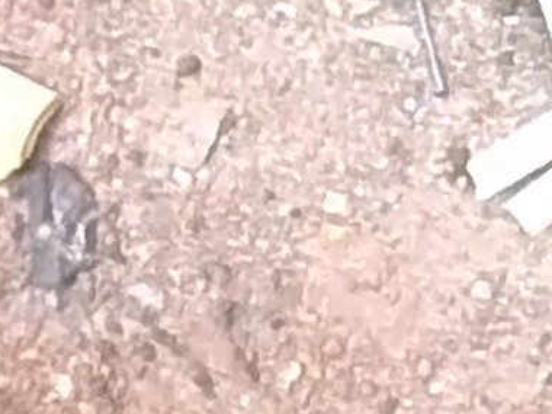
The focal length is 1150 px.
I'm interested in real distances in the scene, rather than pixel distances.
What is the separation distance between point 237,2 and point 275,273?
114 mm

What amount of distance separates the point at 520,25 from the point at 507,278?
0.10 metres

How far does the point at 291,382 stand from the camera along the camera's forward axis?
0.48 m

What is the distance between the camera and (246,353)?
1.630ft

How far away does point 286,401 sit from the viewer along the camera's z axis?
1.602 ft

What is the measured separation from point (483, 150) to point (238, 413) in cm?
15.5

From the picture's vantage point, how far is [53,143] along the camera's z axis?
0.51 m

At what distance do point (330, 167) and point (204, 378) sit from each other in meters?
0.11

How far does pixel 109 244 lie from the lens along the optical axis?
50.8 centimetres

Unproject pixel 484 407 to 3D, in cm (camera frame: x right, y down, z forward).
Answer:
(8.4, 8.2, 46.1)

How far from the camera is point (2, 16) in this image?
520 millimetres

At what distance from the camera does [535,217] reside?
0.45m

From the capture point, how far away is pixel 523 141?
0.45 meters

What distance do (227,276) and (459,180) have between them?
0.348ft

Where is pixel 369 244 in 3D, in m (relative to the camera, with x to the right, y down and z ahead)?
(0.039, 0.016, 0.476)

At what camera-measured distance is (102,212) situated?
1.658 ft

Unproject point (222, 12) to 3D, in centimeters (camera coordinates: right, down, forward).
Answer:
(-2.0, -8.0, 49.8)
